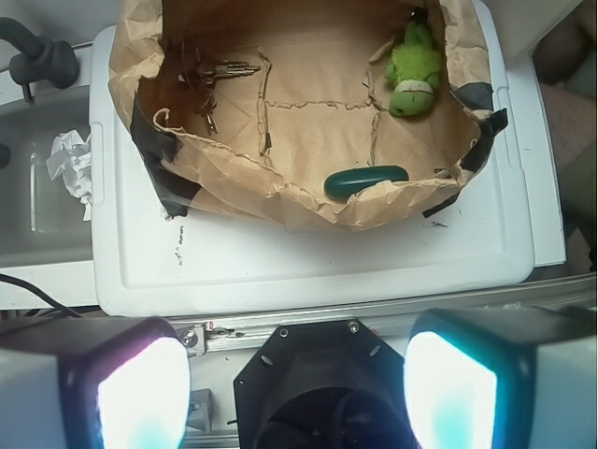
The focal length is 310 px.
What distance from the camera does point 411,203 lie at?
6.74 inches

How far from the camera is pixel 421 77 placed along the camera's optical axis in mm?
253

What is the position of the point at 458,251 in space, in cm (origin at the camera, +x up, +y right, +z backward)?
(-2.0, 16.1, -27.9)

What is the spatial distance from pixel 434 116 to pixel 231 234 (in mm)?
215

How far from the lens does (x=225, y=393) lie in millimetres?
279

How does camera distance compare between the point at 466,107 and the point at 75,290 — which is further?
the point at 75,290

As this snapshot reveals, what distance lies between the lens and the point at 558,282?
10.88 inches

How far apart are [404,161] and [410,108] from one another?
0.151 ft

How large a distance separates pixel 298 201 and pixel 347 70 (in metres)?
0.190

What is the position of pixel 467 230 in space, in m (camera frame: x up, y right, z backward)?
(-0.001, 0.171, -0.280)

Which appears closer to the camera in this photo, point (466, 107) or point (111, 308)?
point (466, 107)

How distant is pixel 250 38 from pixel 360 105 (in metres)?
0.124

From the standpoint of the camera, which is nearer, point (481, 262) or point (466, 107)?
point (466, 107)

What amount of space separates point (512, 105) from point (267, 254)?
0.283 meters

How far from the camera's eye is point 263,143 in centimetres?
28.1

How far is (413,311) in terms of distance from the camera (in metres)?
0.278

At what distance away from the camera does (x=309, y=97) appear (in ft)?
0.953

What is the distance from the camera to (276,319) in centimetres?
28.0

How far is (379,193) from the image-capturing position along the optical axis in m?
0.164

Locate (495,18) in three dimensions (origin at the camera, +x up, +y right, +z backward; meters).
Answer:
(0.214, 0.214, -0.283)

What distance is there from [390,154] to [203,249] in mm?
195
